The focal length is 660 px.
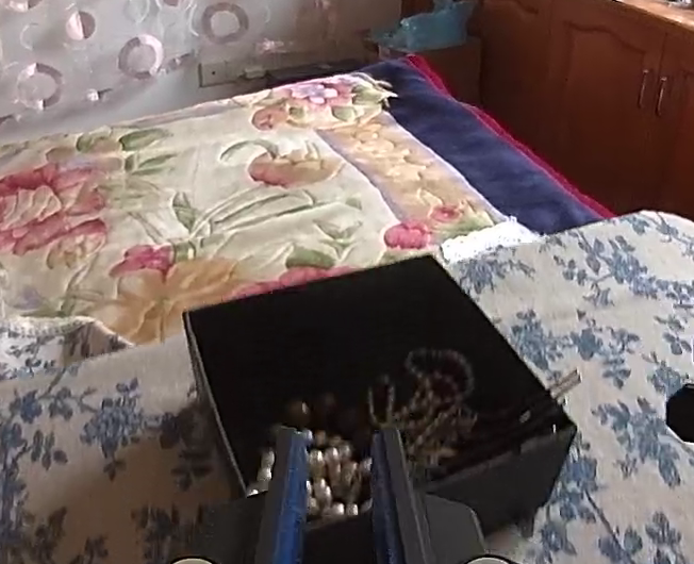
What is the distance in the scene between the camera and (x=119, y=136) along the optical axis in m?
1.233

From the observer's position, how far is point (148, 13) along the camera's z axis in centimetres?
184.5

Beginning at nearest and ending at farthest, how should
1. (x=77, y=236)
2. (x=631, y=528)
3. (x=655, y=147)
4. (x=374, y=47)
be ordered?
(x=631, y=528) → (x=77, y=236) → (x=655, y=147) → (x=374, y=47)

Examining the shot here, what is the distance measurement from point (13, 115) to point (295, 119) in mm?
1074

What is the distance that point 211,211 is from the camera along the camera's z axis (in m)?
1.028

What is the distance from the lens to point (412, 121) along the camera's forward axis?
1.306 m

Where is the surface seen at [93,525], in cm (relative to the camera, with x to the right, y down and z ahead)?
(-11.2, 10.7, 25.9)

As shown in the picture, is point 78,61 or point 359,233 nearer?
point 359,233

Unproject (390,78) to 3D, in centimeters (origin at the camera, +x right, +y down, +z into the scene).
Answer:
(9.9, -46.7, 145.2)

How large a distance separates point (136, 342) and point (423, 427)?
54.2 cm

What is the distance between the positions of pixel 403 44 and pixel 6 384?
1.672 meters

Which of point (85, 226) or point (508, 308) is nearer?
point (508, 308)

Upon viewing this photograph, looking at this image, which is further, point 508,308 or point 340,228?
point 340,228

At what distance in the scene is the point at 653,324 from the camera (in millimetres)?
372

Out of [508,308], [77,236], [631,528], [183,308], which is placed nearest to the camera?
[631,528]

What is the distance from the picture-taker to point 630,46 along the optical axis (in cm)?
140.9

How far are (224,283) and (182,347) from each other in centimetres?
50.5

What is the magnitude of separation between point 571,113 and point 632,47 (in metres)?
0.294

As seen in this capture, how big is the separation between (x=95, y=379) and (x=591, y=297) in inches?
11.71

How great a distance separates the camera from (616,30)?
4.687ft

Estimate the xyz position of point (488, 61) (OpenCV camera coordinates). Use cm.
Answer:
(43.3, -67.7, 190.1)

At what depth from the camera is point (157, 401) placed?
0.321m

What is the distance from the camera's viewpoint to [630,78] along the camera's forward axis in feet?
4.718
